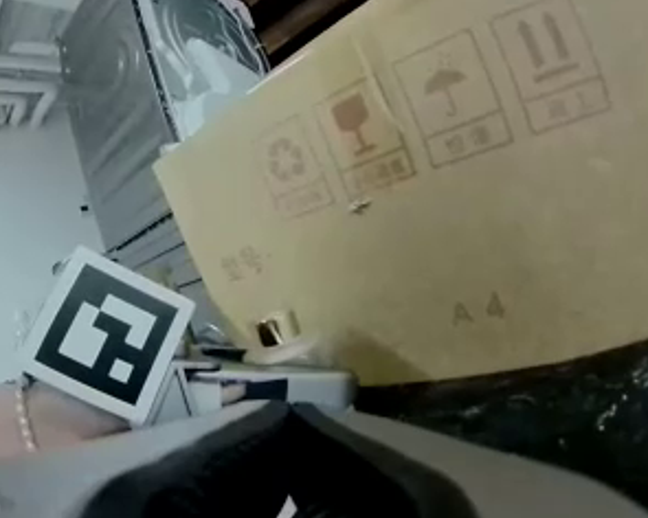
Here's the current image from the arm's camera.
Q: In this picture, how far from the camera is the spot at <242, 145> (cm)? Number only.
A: 25.4
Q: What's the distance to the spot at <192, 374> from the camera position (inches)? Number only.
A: 6.3
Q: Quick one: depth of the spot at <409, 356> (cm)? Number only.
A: 26.0
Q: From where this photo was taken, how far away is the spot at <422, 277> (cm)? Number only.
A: 23.1
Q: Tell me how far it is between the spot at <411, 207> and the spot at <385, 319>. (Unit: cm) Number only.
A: 9.1
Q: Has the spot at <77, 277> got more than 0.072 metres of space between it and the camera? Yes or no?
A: yes
